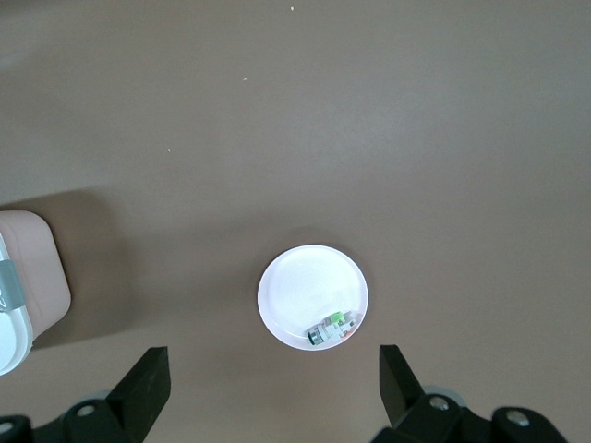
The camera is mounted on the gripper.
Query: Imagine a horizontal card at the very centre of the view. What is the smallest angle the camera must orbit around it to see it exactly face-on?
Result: 8°
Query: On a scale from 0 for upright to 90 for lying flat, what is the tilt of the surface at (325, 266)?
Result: 87°
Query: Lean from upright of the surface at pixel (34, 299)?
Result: 12°
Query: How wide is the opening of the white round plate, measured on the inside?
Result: 17 centimeters
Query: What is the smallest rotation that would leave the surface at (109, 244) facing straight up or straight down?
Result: 0°
